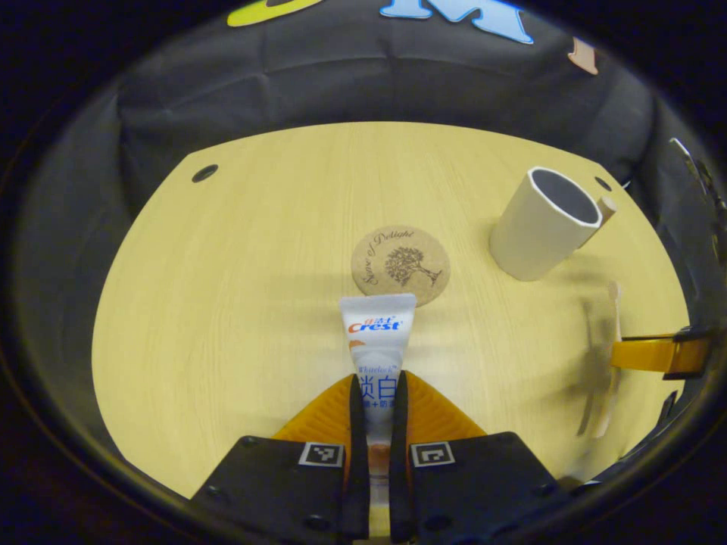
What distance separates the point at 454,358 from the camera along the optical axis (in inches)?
7.37

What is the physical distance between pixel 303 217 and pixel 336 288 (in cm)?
11.7

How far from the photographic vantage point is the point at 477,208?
0.28 meters

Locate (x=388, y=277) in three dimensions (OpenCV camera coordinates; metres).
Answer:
(0.024, 0.005, 0.229)

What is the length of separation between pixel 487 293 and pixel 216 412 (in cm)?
30.7

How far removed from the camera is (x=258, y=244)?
26.2cm

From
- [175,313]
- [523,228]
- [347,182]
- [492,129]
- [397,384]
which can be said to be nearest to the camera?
[397,384]

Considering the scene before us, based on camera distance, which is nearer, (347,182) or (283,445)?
(283,445)

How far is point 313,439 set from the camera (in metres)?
0.08

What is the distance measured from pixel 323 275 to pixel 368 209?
0.11m

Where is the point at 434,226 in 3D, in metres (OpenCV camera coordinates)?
(0.082, -0.061, 0.265)

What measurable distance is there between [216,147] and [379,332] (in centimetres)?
62.3

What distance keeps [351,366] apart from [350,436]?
11.3 cm

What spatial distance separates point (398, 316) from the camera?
0.486 feet

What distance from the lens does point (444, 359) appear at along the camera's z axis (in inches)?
7.37

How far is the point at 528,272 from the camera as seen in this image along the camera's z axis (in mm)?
206

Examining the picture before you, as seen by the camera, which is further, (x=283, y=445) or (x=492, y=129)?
(x=492, y=129)

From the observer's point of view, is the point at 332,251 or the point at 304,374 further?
the point at 332,251

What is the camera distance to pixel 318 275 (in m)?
0.24

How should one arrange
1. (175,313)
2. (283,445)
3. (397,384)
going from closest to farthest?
(283,445) → (397,384) → (175,313)

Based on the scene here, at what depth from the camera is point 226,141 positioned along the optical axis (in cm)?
52.3

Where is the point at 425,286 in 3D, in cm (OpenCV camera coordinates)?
(5.9, 1.5, 22.2)

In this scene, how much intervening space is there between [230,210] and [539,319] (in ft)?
1.38
